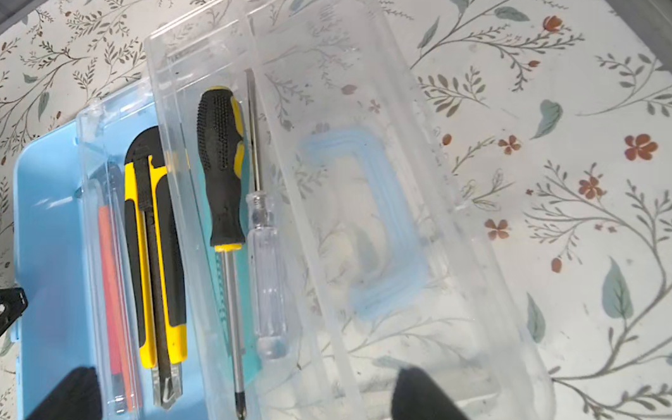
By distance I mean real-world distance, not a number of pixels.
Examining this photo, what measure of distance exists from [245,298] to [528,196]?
7.59 inches

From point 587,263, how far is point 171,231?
25.3cm

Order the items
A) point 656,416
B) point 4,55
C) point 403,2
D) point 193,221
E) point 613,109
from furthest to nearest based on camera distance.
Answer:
point 4,55 > point 403,2 > point 613,109 > point 656,416 > point 193,221

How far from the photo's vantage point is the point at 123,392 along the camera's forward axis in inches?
12.75

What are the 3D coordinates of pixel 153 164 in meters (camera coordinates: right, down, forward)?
(-0.122, -0.028, 0.265)

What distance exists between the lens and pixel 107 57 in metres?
0.406

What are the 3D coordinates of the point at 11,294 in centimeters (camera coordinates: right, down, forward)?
(-23.4, 5.9, 27.7)

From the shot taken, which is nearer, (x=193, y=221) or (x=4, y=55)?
(x=193, y=221)

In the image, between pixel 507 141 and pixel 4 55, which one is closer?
pixel 507 141

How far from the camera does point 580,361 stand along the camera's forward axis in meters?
0.291

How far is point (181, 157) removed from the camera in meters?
0.265

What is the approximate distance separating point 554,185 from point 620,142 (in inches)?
1.77

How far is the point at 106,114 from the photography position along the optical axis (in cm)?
32.0

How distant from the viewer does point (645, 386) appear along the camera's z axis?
0.931 ft

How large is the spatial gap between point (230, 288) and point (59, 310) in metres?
0.178

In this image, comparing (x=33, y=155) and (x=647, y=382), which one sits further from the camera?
(x=33, y=155)

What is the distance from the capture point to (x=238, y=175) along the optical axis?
0.260 m

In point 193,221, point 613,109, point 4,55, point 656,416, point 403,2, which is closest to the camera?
point 193,221

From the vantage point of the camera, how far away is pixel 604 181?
0.303 metres

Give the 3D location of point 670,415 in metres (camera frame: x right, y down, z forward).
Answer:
(0.168, 0.097, 0.280)

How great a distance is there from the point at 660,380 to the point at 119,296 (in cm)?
34.5

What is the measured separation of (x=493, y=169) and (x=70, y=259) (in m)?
0.341

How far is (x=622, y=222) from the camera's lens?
298 millimetres
